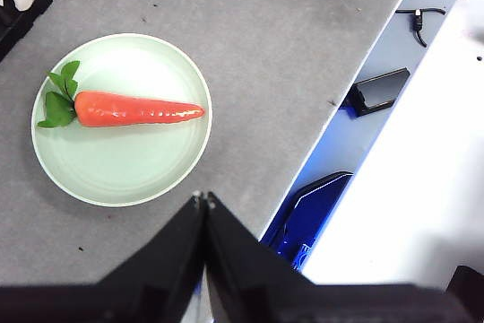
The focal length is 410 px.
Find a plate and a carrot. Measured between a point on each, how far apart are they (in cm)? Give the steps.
Plate: pixel (124, 165), depth: about 45.9 cm
Carrot: pixel (96, 109), depth: about 44.6 cm
Difference in the image plane: about 6.9 cm
Depth difference = 45.9 - 44.6 = 1.3 cm
Total distance = sqrt(difference in the image plane^2 + depth difference^2) = sqrt(6.9^2 + 1.3^2) = 7.0 cm
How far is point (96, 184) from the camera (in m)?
0.45
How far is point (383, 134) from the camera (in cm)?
44.1
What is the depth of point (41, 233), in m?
0.44
